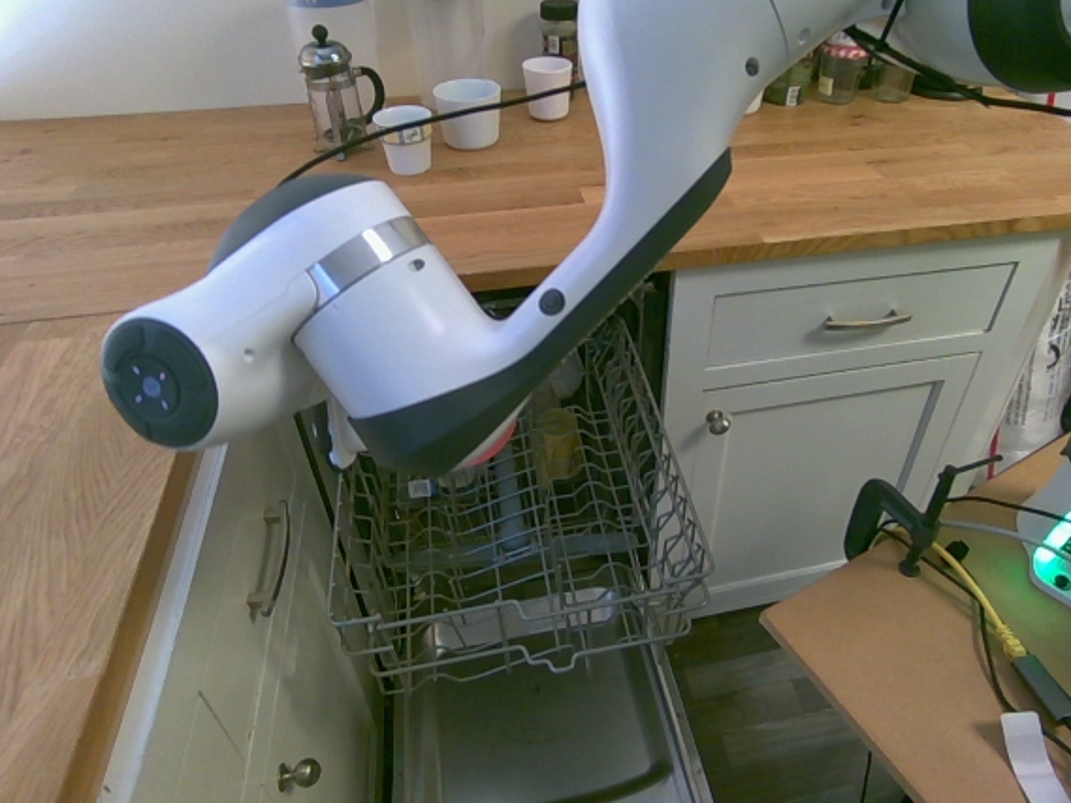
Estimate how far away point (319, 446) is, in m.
0.528
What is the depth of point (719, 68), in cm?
33.2
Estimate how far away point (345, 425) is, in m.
0.543
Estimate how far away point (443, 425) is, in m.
0.380
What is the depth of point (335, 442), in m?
0.547
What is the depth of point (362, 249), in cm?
37.8
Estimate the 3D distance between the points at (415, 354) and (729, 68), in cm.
20.9
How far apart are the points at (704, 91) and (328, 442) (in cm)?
36.7
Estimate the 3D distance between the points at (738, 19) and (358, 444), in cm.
40.4
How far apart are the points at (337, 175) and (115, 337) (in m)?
0.136
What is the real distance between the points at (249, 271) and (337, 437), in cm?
20.6
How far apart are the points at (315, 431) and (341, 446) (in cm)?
2.8
